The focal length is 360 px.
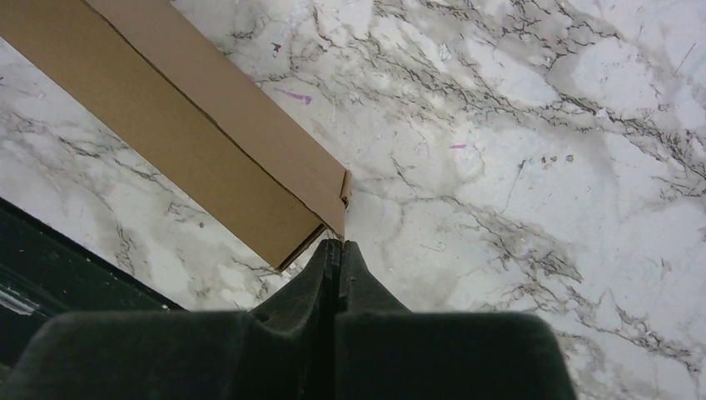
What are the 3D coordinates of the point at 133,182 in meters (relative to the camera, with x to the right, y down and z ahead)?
(-0.165, -0.014, 0.267)

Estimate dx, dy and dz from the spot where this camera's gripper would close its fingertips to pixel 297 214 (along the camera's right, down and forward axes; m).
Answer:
(-0.022, -0.013, 0.024)

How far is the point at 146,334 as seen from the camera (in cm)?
3.2

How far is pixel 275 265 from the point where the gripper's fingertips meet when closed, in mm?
51

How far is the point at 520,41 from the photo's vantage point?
0.803ft

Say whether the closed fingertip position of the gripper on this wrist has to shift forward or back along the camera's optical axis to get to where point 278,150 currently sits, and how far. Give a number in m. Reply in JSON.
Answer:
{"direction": "forward", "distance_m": 0.041}

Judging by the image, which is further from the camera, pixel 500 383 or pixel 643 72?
pixel 643 72

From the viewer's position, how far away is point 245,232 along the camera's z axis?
179 millimetres

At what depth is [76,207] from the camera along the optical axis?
0.27 meters

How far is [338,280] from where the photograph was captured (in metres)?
0.10

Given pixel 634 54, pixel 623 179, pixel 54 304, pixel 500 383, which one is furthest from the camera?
pixel 54 304

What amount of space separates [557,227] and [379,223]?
138mm

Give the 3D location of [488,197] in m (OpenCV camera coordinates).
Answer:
(0.100, -0.004, 0.271)

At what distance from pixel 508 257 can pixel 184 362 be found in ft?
0.94

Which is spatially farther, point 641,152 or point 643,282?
point 643,282

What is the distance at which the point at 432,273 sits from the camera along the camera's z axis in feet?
0.94

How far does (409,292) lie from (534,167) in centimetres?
13.4

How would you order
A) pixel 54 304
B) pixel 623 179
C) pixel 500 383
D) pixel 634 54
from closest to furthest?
pixel 500 383 < pixel 634 54 < pixel 623 179 < pixel 54 304

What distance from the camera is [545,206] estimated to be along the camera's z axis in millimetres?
273

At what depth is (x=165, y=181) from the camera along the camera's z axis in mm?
266

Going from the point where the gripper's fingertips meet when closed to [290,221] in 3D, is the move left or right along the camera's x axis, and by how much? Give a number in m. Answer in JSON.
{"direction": "left", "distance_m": 0.026}

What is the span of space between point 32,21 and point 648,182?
0.38 metres

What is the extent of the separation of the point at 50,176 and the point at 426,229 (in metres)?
0.28

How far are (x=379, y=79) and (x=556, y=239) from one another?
0.599 ft

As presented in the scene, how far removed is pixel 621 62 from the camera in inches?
9.78

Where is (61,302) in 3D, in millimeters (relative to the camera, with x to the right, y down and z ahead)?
(-238, 82, 290)
